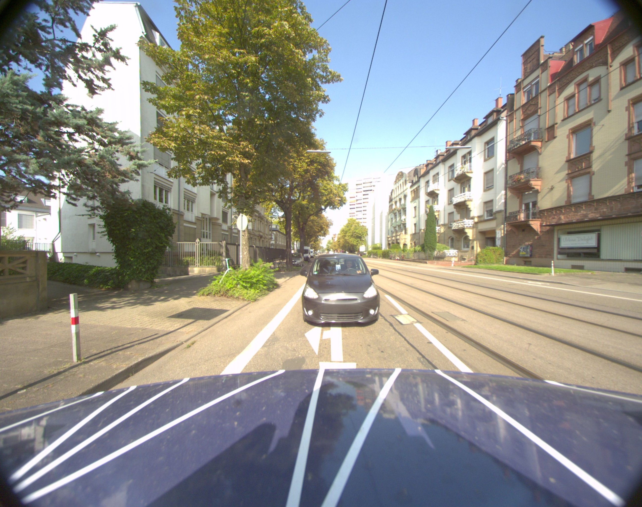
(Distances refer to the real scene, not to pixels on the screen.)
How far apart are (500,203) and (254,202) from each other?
26.2 m

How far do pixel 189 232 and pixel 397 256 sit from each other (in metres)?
30.4

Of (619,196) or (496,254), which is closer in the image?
(619,196)

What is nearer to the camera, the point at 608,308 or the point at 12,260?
the point at 12,260

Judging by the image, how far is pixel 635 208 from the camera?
13.9 metres

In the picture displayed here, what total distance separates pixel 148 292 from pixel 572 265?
27.1 m

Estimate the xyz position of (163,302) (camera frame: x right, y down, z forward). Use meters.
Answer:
(-5.02, 1.46, 7.13)

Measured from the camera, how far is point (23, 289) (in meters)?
4.94

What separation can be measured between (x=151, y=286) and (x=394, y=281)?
1091 centimetres

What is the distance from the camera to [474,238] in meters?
27.9

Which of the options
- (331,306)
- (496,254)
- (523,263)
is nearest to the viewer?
(331,306)

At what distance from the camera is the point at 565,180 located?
58.4 feet

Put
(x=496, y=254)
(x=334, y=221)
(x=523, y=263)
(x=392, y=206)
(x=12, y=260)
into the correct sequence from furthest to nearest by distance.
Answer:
(x=392, y=206), (x=334, y=221), (x=496, y=254), (x=523, y=263), (x=12, y=260)

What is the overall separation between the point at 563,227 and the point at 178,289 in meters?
26.8

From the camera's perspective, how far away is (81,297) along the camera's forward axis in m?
7.51

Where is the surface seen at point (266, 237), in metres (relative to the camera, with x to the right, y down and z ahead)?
(-12.96, -4.27, 52.87)

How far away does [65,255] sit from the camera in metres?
22.5

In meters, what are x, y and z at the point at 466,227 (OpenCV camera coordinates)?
(17.92, -3.55, 28.09)

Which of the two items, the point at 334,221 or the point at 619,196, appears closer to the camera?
the point at 619,196

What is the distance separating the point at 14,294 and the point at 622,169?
2828cm

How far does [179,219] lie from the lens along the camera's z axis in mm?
19793

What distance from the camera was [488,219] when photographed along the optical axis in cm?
2542

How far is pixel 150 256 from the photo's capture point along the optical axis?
8034 mm
